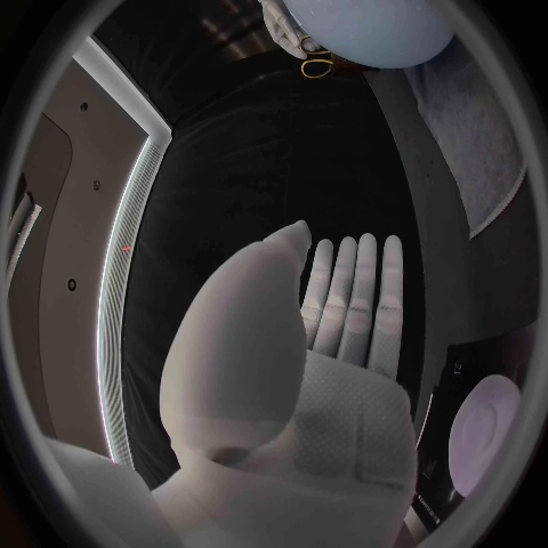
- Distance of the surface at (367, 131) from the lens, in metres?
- That's 0.553 metres.
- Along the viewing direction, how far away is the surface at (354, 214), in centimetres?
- The depth is 51.4 centimetres.
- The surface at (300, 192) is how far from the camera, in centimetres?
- It's 58.6 centimetres away.
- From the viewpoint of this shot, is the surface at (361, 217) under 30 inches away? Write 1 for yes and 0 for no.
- 1
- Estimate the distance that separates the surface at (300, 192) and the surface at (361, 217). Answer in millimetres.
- It's about 247 millimetres.
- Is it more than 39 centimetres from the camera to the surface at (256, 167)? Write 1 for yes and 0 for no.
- 1
